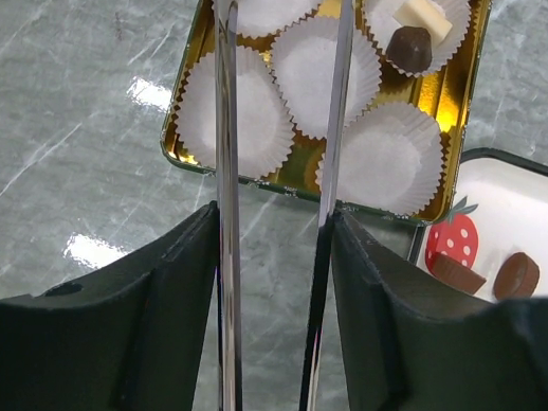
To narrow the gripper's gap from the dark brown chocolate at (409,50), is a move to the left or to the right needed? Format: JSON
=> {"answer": "right"}
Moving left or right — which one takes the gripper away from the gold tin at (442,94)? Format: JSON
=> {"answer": "left"}
